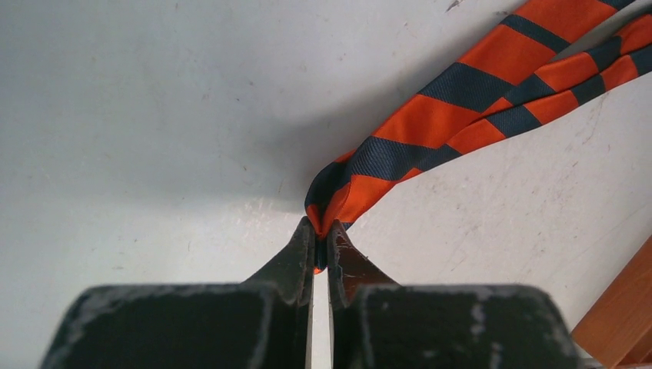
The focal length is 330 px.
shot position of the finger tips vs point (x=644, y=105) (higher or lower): Lower.
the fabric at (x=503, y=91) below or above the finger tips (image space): Above.
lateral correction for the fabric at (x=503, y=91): Right.
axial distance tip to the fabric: 0.067 m.
